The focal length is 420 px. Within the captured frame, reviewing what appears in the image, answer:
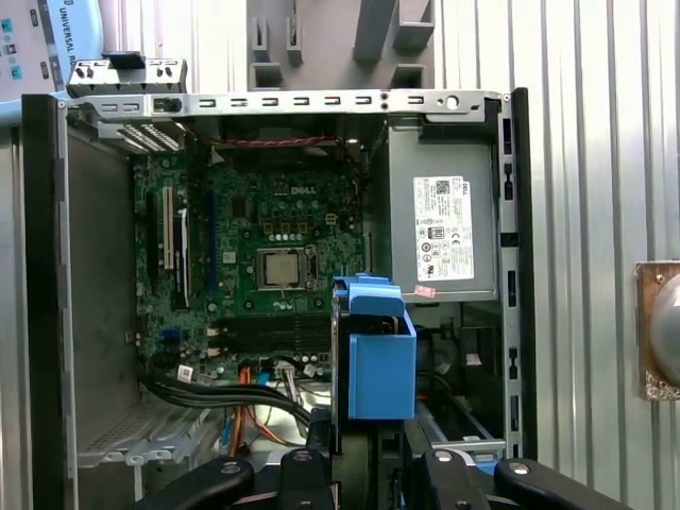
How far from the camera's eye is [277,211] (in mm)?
449

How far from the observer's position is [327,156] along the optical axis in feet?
1.16

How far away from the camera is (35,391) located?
288 millimetres

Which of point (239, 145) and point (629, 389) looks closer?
point (239, 145)

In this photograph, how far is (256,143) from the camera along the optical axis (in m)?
0.30

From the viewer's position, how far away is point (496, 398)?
326 millimetres

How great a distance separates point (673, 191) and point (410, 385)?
0.52 metres

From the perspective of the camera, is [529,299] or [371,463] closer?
[371,463]

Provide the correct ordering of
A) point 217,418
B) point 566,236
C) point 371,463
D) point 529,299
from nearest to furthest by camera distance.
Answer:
point 371,463, point 529,299, point 217,418, point 566,236

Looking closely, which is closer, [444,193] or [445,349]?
[444,193]

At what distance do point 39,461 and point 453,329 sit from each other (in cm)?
38.2

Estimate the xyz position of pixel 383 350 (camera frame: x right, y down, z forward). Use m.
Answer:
(0.012, 0.026, 0.121)

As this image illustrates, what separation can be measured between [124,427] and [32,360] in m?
0.12

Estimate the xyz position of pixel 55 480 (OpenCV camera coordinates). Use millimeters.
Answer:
(-198, 154, 289)

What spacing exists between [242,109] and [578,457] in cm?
51.5

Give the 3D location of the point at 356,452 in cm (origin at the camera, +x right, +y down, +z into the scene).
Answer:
(0.5, 6.1, 13.2)

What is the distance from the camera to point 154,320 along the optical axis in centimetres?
44.4

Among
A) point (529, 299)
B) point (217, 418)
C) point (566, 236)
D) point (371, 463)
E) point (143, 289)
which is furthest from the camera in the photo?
point (566, 236)

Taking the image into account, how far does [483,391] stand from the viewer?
37.1 cm

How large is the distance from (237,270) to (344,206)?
0.13 m

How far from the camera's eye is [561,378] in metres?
0.48

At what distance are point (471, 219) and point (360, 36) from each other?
23.5 cm

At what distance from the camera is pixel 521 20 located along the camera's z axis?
1.568 ft
